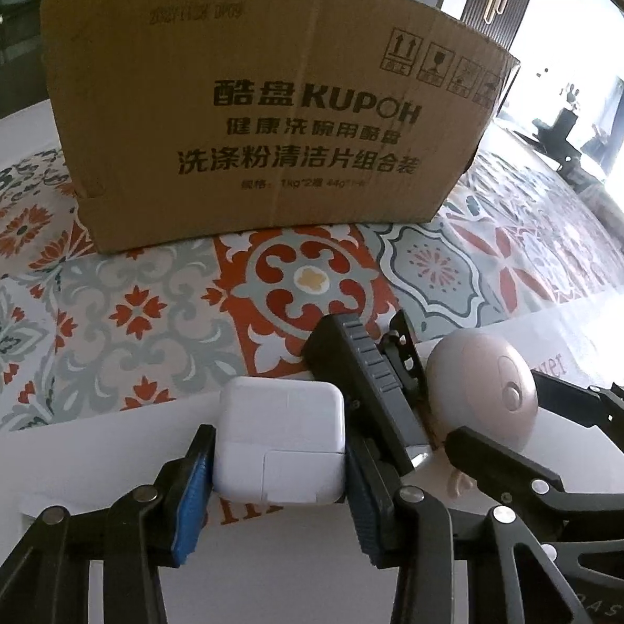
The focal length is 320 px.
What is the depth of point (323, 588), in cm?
10.3
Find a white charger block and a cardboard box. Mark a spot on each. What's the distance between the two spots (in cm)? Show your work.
White charger block: at (279, 447), depth ≈ 9.9 cm
Cardboard box: at (209, 114), depth ≈ 10.4 cm
Offset in the image plane ≈ 13.0 cm
Depth offset = 10.4 − 9.9 = 0.5 cm
Distance = √(offset in the image plane² + depth offset²) = √(13.0² + 0.5²) = 13.0 cm
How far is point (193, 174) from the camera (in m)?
0.131
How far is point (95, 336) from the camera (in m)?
0.139
